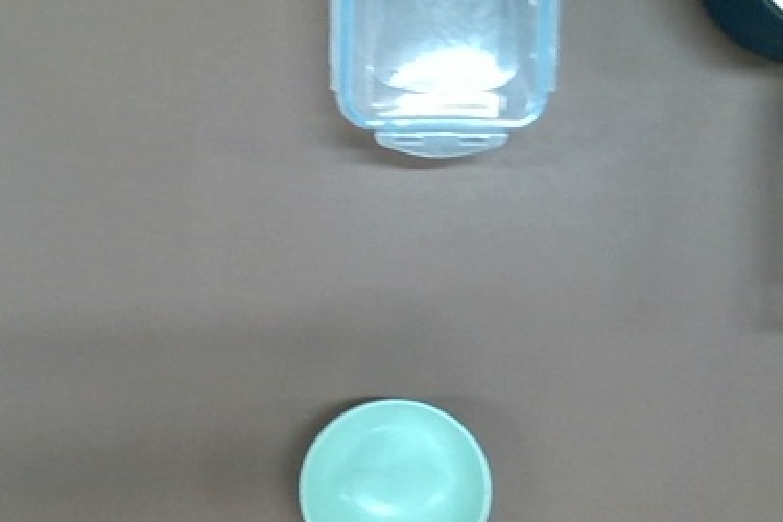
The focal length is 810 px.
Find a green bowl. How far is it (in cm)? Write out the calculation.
Pixel: (397, 481)
Edge pixels: (299, 489), (491, 489)
Size in pixels = 491 − 299 = 192 px
Real size ≈ 14.0 cm
Distance from the camera = focal length × real size / size in pixels = 810 × 14.0 / 192 = 59.1 cm
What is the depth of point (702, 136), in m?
0.56
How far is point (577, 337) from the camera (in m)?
0.60
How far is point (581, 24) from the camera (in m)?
0.55
